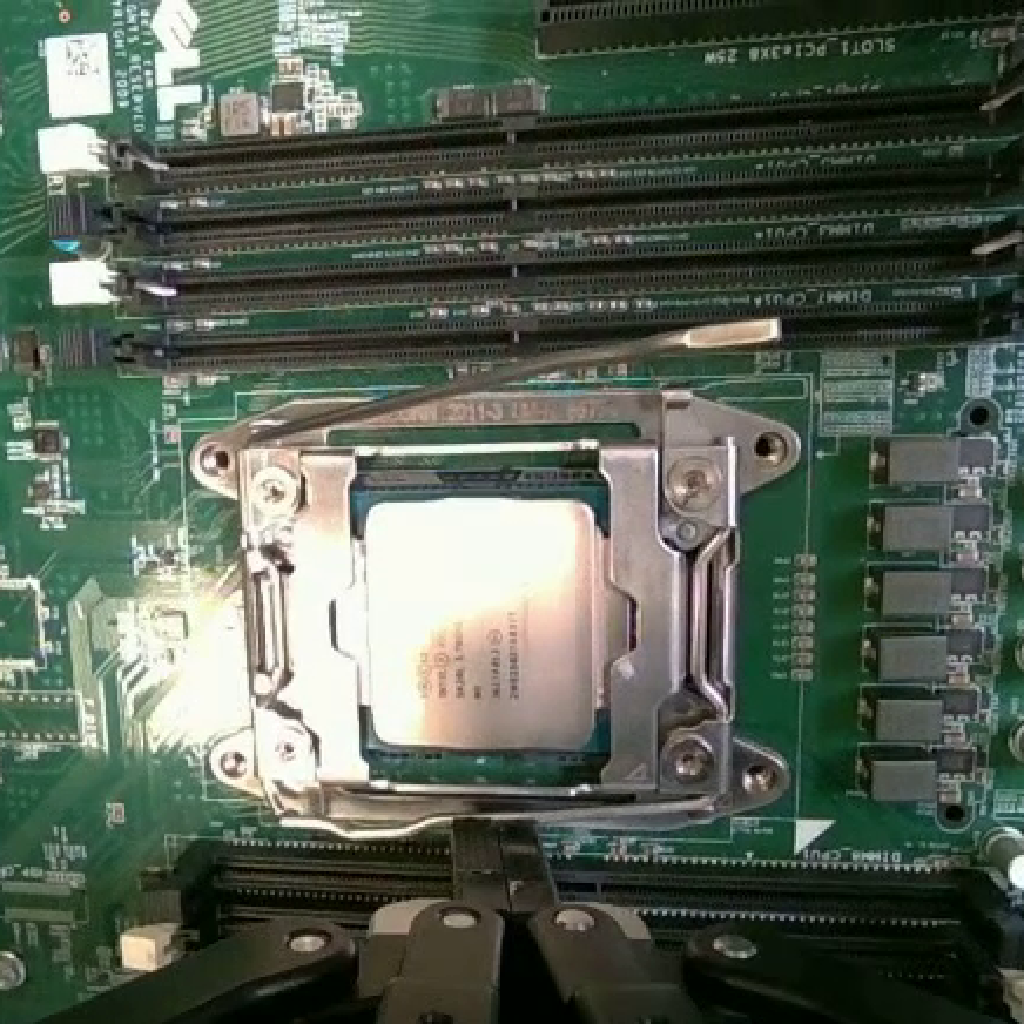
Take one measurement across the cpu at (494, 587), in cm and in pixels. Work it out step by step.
Actual span ≈ 4.2 cm
Edge pixels: (494, 499), (494, 750)
Span in the image = 750 - 499 = 251 px
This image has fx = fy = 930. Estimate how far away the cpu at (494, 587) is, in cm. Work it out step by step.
Distance from the camera = focal length * actual span / span in the image = 930 * 4.2 / 251 = 15.6 cm
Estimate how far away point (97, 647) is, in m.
0.174
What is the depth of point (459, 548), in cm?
15.2
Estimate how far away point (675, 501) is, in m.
0.147
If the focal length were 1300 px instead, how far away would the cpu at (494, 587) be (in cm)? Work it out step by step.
Distance from the camera = focal length * actual span / span in the image = 1300 * 4.2 / 251 = 21.8 cm
